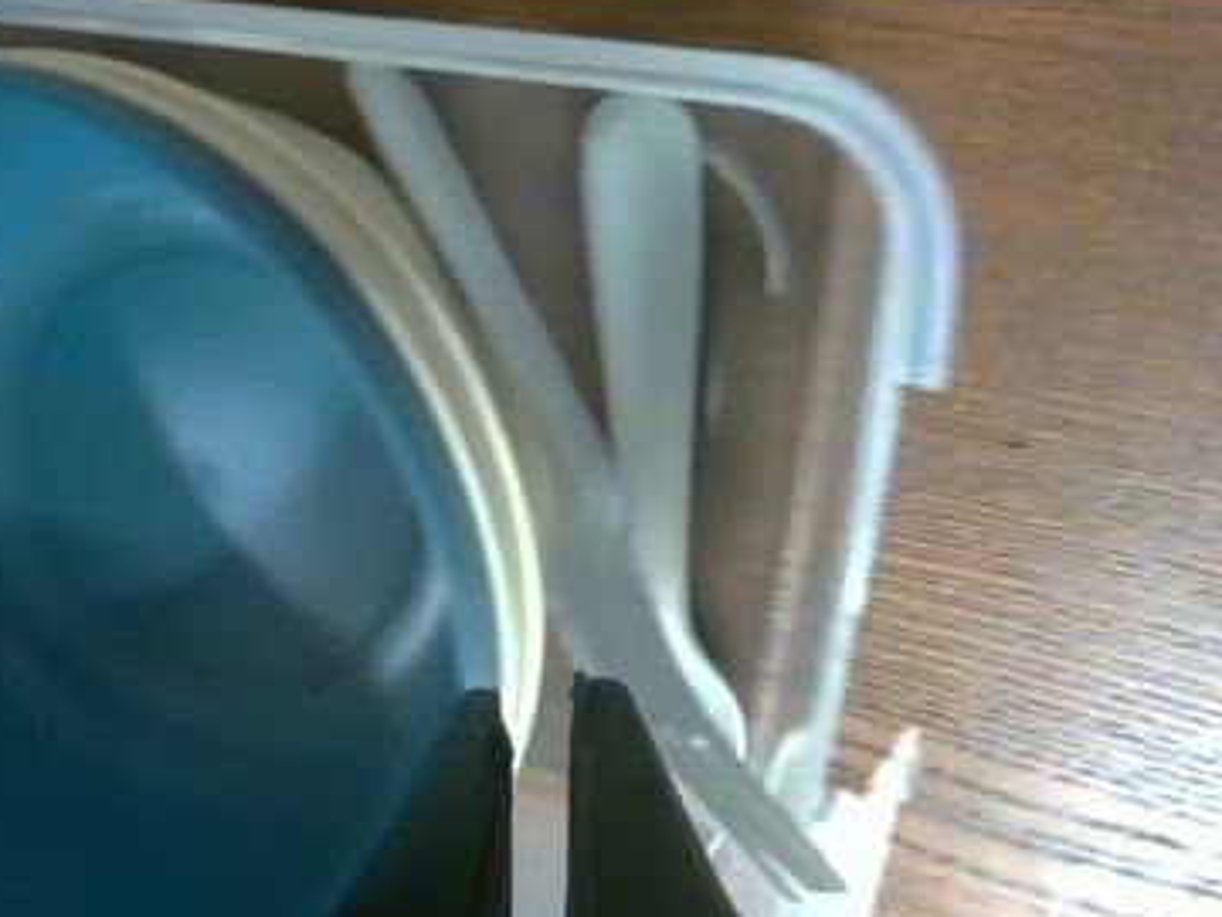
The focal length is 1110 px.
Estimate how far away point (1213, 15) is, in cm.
17.5
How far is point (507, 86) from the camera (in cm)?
21.2
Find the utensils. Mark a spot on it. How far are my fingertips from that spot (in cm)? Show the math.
Where the fingertips would meet: at (507, 747), depth ≈ 9.5 cm
Utensils: at (639, 348), depth ≈ 21.0 cm
Forward = object depth − fingertip depth = 21.0 − 9.5 = 11.5 cm
Right of the fingertips ≈ 2.5 cm
Down from the fingertips ≈ -3.4 cm
Straight-line distance = √(forward² + right² + down²) = √(11.5² + 2.5² + (-3.4)²) = 12.2 cm
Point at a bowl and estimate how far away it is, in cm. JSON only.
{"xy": [11, 450], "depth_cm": 23.8}
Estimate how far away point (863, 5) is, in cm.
19.1
